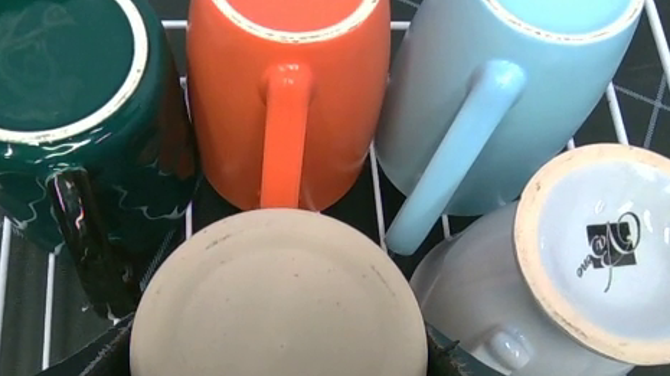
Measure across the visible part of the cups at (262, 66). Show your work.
Actual size: about 6.8 cm
Opposite edges: (188, 66), (386, 66)
Apparent size = 386 - 188 = 198 px
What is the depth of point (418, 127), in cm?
21.9
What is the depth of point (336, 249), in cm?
11.6
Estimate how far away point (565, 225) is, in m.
0.163
